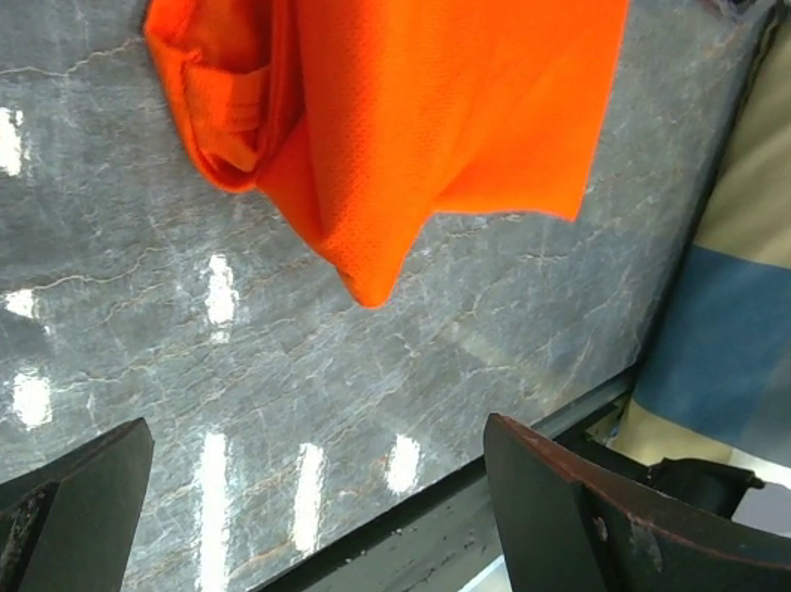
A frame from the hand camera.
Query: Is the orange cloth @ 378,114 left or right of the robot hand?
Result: Confirmed: right.
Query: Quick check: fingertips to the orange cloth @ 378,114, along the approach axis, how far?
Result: 2 in forward.
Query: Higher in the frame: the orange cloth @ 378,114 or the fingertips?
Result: The orange cloth @ 378,114 is higher in the frame.
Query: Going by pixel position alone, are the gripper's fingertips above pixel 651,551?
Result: Yes.
